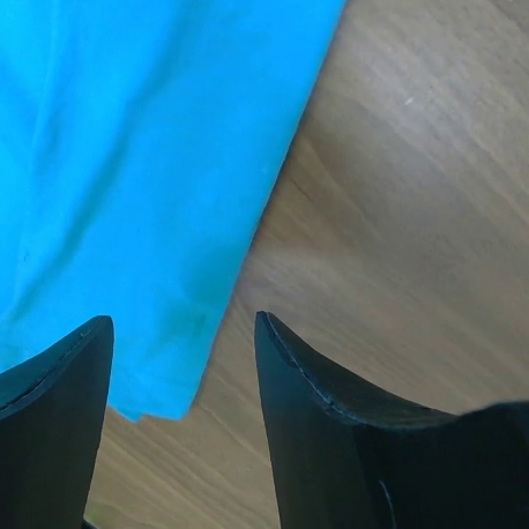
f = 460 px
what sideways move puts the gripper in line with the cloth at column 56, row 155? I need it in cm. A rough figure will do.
5 cm left
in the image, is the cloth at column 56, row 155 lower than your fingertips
no
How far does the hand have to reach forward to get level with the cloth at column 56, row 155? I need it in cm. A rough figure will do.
7 cm
